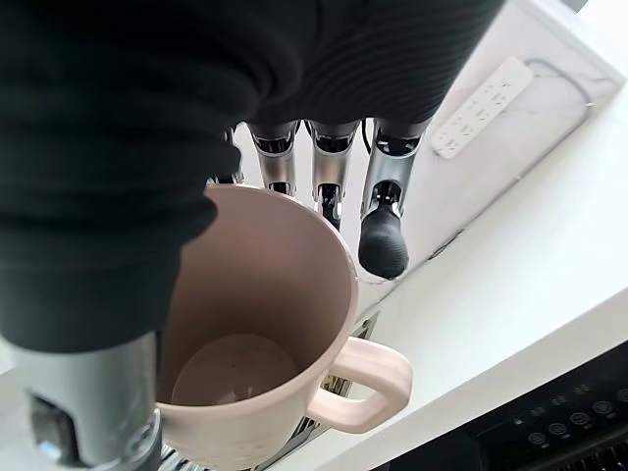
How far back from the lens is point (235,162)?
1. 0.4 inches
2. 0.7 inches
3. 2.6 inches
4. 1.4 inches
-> 3
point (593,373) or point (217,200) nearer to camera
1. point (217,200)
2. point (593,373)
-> 1
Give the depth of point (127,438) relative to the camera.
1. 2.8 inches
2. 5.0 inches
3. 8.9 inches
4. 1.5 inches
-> 1
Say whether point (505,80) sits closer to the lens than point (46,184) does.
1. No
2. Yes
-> 1
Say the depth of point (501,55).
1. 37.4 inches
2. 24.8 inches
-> 2
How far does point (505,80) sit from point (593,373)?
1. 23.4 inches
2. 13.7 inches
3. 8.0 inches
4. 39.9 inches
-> 1
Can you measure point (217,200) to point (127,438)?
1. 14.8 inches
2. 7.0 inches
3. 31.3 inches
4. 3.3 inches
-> 4
